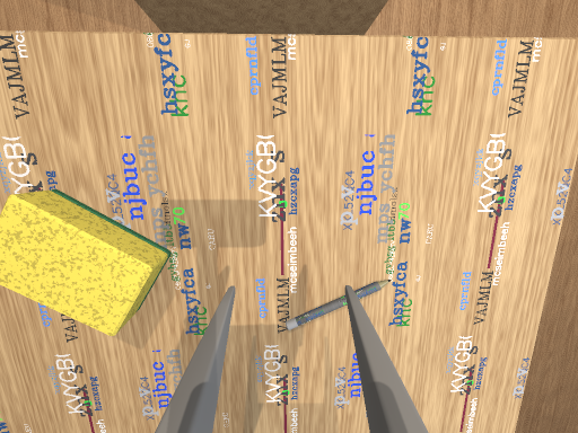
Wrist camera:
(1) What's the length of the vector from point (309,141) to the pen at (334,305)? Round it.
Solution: Approximately 15 centimeters
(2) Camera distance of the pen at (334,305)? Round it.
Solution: Approximately 23 centimeters
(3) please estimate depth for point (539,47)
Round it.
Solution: Approximately 20 centimeters
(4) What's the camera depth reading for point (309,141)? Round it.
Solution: Approximately 21 centimeters
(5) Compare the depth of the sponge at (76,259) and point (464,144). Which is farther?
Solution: Point (464,144)
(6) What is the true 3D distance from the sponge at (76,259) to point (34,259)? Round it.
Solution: Approximately 3 centimeters
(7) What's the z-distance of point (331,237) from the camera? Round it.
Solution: Approximately 23 centimeters
